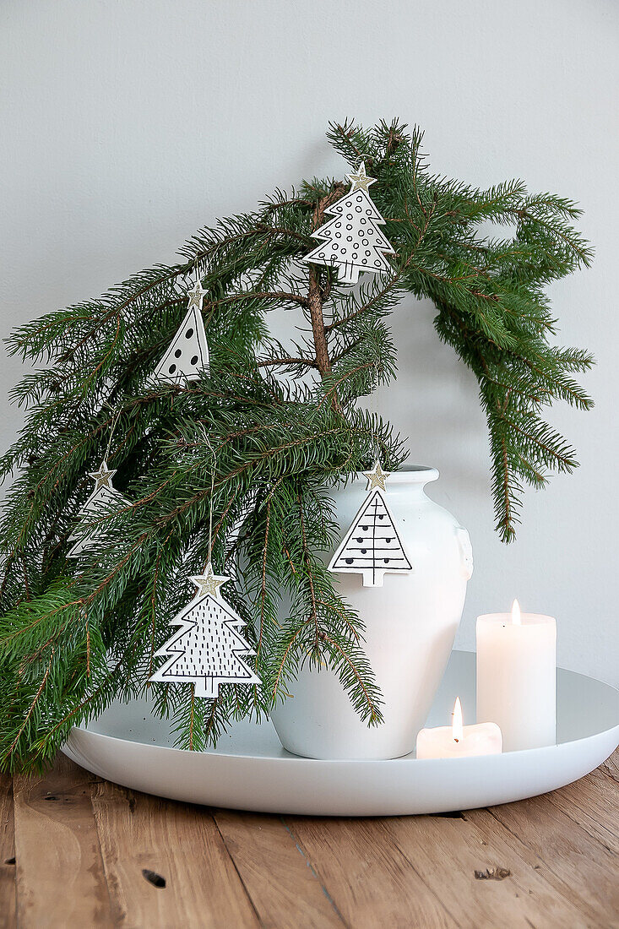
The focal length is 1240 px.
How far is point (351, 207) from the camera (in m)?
1.177
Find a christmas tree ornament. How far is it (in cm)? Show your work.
Pixel: (206, 643)
Endpoints: (203, 696), (210, 562)
Span in the image = √((210 - 203)² + (696 - 562)²) = 134 px
Actual span ≈ 11.0 cm
Distance from the camera = focal length · actual span / span in the image = 1240 · 11.0 / 134 = 101.8 cm
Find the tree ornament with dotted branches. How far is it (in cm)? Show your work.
Pixel: (353, 233)
Endpoints: (348, 284), (361, 161)
Span in the image = √((361 - 348)² + (284 - 161)²) = 124 px
Actual span ≈ 11.6 cm
Distance from the camera = focal length · actual span / span in the image = 1240 · 11.6 / 124 = 116.0 cm
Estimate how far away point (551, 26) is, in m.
1.421
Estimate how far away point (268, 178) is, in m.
1.398
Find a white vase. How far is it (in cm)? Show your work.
Pixel: (388, 632)
Endpoints: (341, 757), (436, 470)
Span in the image = √((436 - 341)² + (757 - 470)²) = 302 px
Actual span ≈ 27.1 cm
Distance from the camera = focal length · actual span / span in the image = 1240 · 27.1 / 302 = 111.3 cm
